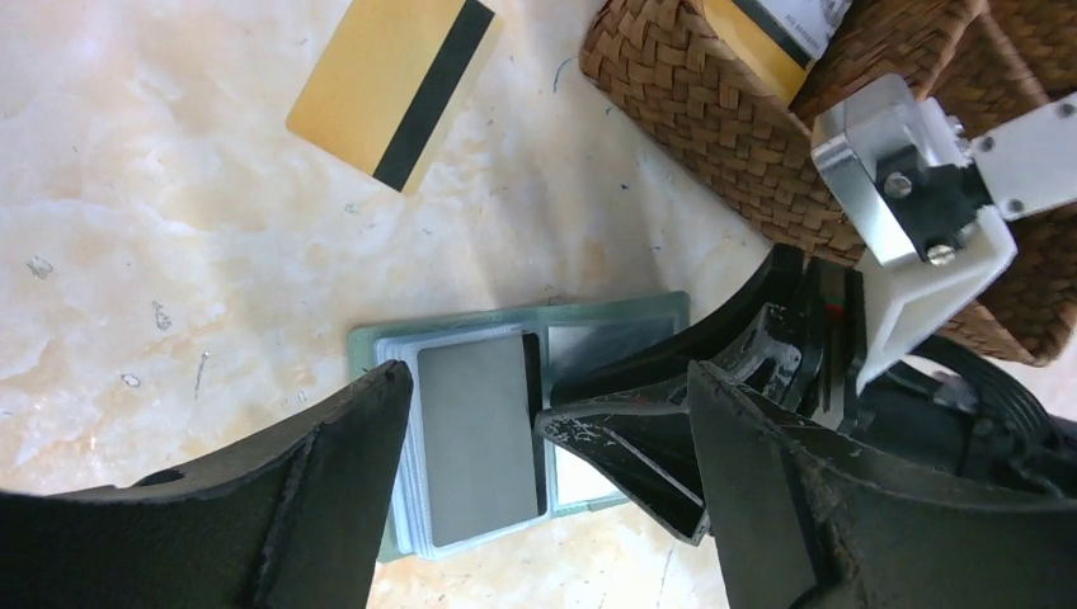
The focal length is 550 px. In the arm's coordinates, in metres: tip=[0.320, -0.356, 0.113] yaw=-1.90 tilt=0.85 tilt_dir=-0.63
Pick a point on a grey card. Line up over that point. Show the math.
Grey card: at (473, 373)
Going straight down, the gripper lands at: (477, 334)
Error right in the image: about -0.003 m
Error up in the image: about -0.017 m
Image right, in the arm's axes = (cos(yaw), sin(yaw)) = (cos(-1.90), sin(-1.90)) = (-0.323, -0.946)
Image up, in the arm's axes = (-sin(yaw), cos(yaw)) = (0.946, -0.323)
Move = error right * image right + error up * image up = -0.003 * (-0.323, -0.946) + (-0.017) * (0.946, -0.323) = (-0.015, 0.008) m
New position = tip + move = (0.320, -0.356) + (-0.015, 0.008) = (0.305, -0.348) m
Length of the move = sqrt((-0.015)^2 + 0.008^2) = 0.017 m
Lined up to begin with (within 0.02 m)? 0.017 < 0.02, so yes
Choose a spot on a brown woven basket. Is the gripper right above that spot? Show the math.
Brown woven basket: at (663, 66)
Going straight down, the gripper lands at: (477, 334)
Error right in the image: about 0.062 m
Error up in the image: about 0.106 m
Image right, in the arm's axes = (cos(yaw), sin(yaw)) = (cos(-1.90), sin(-1.90)) = (-0.323, -0.946)
Image up, in the arm's axes = (-sin(yaw), cos(yaw)) = (0.946, -0.323)
Move = error right * image right + error up * image up = 0.062 * (-0.323, -0.946) + 0.106 * (0.946, -0.323) = (0.080, -0.093) m
New position = tip + move = (0.320, -0.356) + (0.080, -0.093) = (0.400, -0.449) m
Length of the move = sqrt(0.080^2 + (-0.093)^2) = 0.123 m
Lined up (within 0.02 m)? 0.123 >= 0.02, so no
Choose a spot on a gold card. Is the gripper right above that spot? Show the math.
Gold card: at (409, 50)
Going straight down, the gripper lands at: (477, 334)
Error right in the image: about -0.028 m
Error up in the image: about 0.116 m
Image right, in the arm's axes = (cos(yaw), sin(yaw)) = (cos(-1.90), sin(-1.90)) = (-0.323, -0.946)
Image up, in the arm's axes = (-sin(yaw), cos(yaw)) = (0.946, -0.323)
Move = error right * image right + error up * image up = -0.028 * (-0.323, -0.946) + 0.116 * (0.946, -0.323) = (0.119, -0.011) m
New position = tip + move = (0.320, -0.356) + (0.119, -0.011) = (0.439, -0.367) m
Length of the move = sqrt(0.119^2 + (-0.011)^2) = 0.120 m
Lined up (within 0.02 m)? 0.120 >= 0.02, so no
